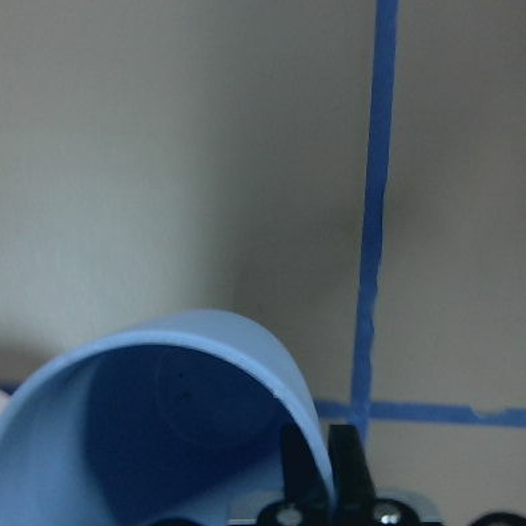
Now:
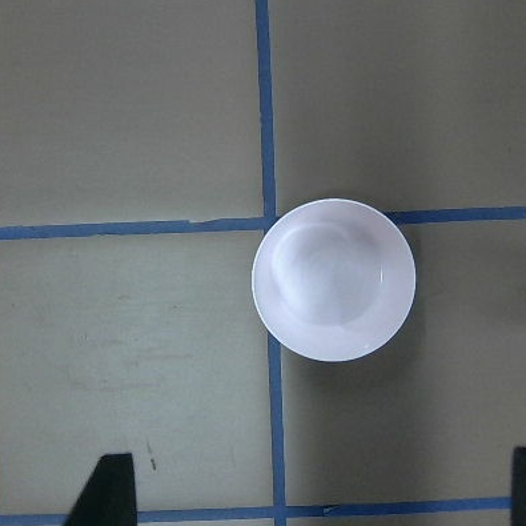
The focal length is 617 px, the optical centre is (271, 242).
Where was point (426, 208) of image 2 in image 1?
hidden
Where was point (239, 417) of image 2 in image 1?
out of view
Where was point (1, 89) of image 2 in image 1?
out of view
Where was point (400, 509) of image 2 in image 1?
out of view
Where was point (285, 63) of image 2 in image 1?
out of view
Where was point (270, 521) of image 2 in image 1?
out of view
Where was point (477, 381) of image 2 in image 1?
out of view
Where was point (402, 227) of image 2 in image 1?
hidden
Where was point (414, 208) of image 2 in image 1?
hidden
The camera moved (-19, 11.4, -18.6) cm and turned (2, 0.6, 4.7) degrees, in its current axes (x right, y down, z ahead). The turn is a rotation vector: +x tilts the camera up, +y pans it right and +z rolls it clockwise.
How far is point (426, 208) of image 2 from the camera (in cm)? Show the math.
Same point in image 1: hidden, so can't triangulate
Depth by eye ≈ 48.5 cm
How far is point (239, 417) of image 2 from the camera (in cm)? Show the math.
Same point in image 1: out of view, so can't triangulate
Depth by eye ≈ 49.9 cm
